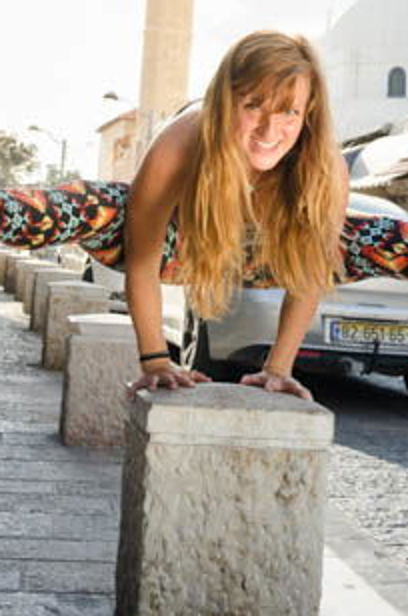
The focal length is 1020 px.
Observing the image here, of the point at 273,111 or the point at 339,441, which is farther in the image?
the point at 339,441

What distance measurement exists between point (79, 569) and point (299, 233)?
4.33 feet

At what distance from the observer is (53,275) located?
1231 centimetres

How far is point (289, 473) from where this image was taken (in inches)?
108

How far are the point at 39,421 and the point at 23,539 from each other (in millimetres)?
2546

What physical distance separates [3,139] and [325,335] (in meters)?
73.4

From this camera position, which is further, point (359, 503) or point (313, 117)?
point (359, 503)

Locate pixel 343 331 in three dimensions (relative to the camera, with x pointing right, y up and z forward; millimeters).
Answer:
(987, -157, 7314)

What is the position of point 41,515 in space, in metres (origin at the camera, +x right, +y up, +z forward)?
(-0.63, -0.80, 4.14)

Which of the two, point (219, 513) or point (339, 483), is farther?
point (339, 483)

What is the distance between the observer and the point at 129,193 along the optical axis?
10.9ft

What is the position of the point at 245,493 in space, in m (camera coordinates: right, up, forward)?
(0.11, -0.48, 2.73)

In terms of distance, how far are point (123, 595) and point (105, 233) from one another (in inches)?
45.4

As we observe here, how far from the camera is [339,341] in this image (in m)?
7.30

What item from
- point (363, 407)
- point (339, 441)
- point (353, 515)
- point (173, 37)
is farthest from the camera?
point (173, 37)

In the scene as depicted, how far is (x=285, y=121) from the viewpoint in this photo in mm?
2959

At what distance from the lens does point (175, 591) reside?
273cm

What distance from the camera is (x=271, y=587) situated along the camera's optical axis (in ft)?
9.07

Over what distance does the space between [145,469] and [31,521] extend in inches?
57.8

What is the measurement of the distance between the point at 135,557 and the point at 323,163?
1.26 meters

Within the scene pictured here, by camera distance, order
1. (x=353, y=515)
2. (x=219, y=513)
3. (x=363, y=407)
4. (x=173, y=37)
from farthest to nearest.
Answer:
(x=173, y=37) → (x=363, y=407) → (x=353, y=515) → (x=219, y=513)

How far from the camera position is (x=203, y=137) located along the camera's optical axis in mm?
2901

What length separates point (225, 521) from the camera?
2.74 metres
